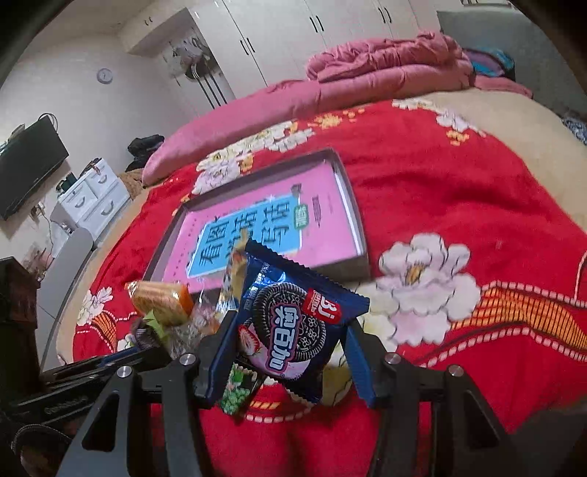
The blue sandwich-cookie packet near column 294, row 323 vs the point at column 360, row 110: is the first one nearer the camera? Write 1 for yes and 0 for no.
1
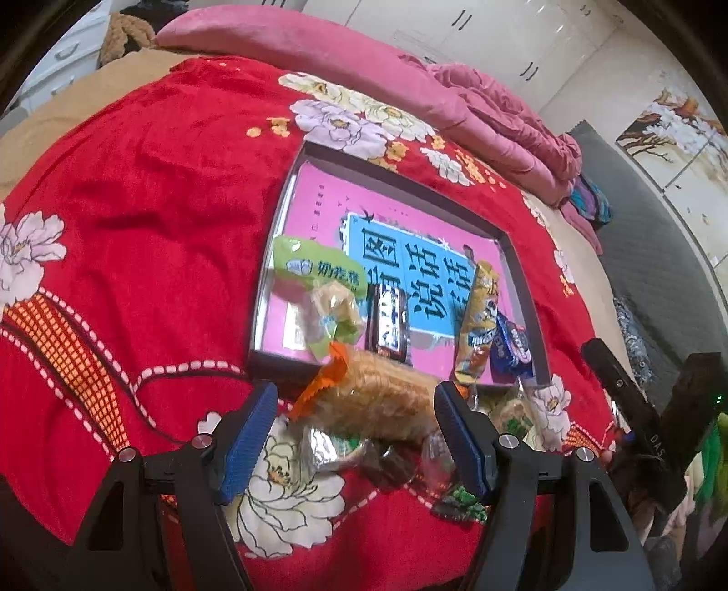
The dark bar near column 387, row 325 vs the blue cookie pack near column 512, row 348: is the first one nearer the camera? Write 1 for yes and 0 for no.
1
